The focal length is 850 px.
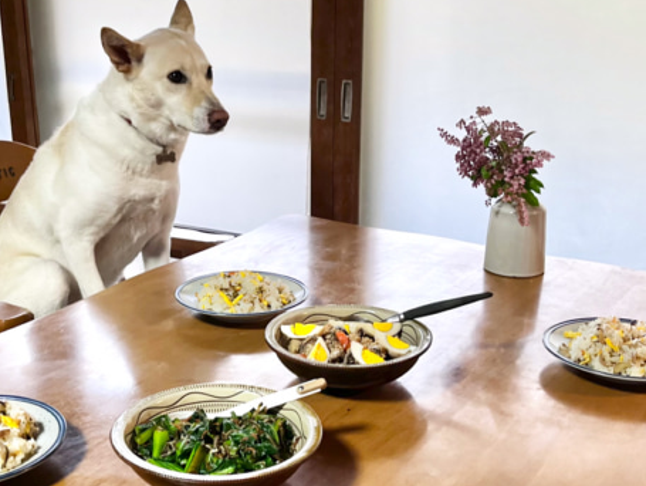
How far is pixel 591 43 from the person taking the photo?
7.30 ft

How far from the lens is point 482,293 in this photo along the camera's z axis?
148 centimetres

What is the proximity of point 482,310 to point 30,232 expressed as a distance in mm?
1163

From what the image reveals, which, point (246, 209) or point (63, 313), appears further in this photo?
point (246, 209)

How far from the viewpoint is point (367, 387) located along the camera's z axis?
3.82ft

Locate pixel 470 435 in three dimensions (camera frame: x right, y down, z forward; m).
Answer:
(0.19, 0.24, 1.07)

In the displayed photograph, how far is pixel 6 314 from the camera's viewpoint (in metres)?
1.66

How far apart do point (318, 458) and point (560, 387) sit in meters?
0.40

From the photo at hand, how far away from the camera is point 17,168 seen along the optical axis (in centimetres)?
223

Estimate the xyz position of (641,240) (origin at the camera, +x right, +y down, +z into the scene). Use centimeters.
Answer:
(83, 0, 225)

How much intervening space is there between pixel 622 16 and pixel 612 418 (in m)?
1.37

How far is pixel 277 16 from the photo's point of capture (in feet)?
8.76

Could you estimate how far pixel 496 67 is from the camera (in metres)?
2.37

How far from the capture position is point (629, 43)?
2180 millimetres

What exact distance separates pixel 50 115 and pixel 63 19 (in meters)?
0.36

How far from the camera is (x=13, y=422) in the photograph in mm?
981

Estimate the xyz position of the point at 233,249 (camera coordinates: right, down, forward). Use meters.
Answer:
(-0.20, 0.01, 1.88)

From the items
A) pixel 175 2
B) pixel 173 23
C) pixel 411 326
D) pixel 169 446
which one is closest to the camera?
pixel 169 446

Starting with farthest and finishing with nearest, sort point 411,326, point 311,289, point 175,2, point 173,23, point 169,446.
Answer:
1. point 175,2
2. point 173,23
3. point 311,289
4. point 411,326
5. point 169,446

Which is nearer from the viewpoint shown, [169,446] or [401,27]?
[169,446]

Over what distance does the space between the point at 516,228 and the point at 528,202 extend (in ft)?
0.21

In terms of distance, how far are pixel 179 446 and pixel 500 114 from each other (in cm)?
171

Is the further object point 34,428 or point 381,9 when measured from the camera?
point 381,9
